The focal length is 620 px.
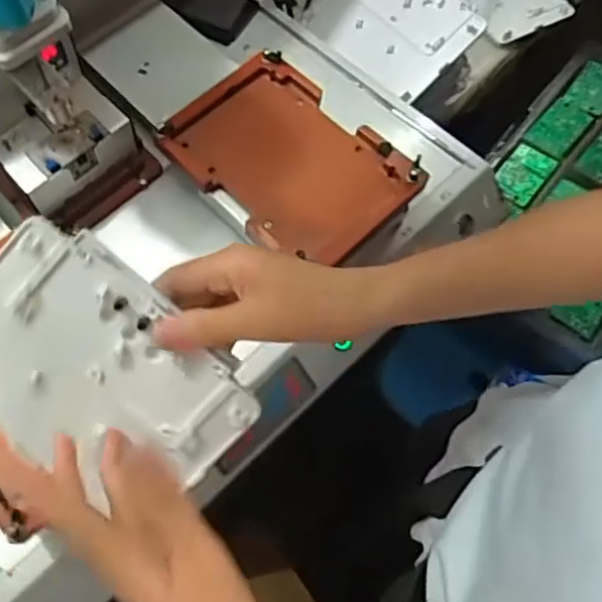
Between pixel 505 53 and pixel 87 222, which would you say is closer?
pixel 87 222

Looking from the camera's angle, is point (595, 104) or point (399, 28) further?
point (595, 104)

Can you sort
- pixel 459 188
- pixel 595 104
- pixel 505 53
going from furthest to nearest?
pixel 595 104 > pixel 505 53 > pixel 459 188

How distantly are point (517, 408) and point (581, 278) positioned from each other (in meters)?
0.140

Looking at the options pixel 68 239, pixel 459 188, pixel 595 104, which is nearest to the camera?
pixel 68 239

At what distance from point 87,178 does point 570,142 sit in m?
0.734

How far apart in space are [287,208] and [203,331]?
235mm

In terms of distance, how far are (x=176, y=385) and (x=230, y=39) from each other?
0.467 meters

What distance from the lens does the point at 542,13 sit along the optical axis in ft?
2.913

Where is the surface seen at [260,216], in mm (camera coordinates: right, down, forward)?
(-39, -81, 571)

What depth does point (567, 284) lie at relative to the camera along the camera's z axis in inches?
17.00

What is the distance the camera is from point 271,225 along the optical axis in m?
0.568

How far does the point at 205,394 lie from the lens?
395mm

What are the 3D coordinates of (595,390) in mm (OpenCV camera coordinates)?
(126, 37, 301)

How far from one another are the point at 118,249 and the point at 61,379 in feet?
0.783

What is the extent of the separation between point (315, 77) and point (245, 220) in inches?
8.71

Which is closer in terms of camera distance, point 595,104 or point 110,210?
point 110,210

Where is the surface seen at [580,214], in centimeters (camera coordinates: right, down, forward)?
(17.7, -5.9, 42.6)

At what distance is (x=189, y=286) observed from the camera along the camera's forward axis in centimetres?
37.8

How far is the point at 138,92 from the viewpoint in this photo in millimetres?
635

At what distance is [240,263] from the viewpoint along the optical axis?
37.0 cm

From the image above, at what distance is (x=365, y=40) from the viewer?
711mm

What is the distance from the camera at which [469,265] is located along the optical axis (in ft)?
1.334
